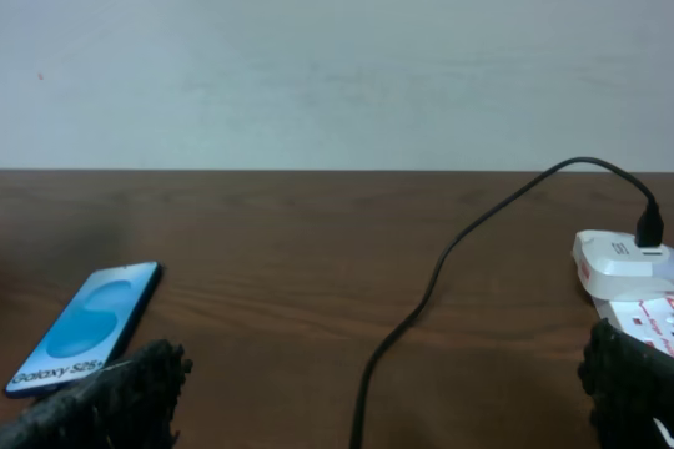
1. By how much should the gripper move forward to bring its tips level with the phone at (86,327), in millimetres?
Roughly 207 millimetres
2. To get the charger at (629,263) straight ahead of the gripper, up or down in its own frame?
Down
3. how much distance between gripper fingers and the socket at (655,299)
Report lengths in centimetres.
Roughly 30.3 centimetres
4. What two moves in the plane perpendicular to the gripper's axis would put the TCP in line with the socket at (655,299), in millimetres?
Right 216 millimetres / down 109 millimetres
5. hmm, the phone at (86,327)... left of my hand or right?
Left
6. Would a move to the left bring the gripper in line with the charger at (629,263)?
No
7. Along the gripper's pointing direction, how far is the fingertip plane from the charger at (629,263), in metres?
Roughly 0.193 metres
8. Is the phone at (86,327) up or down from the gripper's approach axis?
Down
